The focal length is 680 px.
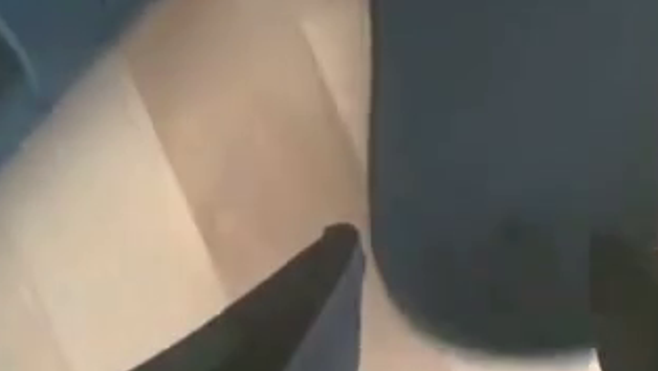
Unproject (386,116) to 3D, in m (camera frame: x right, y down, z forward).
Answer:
(0.016, -0.019, 0.182)

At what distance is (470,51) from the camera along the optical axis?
17.9 cm

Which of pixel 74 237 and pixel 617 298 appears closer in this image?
pixel 617 298

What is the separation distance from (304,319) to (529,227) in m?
0.122

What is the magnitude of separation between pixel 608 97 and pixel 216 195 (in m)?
0.110

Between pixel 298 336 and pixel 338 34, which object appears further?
pixel 338 34

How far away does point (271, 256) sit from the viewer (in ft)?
0.630

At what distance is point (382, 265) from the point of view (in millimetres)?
185

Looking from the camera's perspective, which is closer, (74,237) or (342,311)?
(342,311)

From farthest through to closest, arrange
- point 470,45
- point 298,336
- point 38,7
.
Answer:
1. point 470,45
2. point 38,7
3. point 298,336

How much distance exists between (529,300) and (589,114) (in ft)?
0.175

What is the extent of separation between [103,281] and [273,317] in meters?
0.134

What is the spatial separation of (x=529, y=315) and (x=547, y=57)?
7.0 centimetres

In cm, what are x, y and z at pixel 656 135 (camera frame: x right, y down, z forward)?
(9.0, -1.4, 17.7)

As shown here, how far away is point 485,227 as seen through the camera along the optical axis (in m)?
0.181

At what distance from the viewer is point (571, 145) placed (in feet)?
0.585

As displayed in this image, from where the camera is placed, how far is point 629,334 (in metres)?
0.088

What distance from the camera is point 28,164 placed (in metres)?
0.196

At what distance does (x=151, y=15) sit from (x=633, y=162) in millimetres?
139

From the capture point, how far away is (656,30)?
17.5 centimetres

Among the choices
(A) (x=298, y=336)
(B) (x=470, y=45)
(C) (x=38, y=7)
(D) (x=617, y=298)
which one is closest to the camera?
(A) (x=298, y=336)

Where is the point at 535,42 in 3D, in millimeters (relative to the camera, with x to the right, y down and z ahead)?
(56, -38, 177)

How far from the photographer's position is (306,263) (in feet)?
0.290
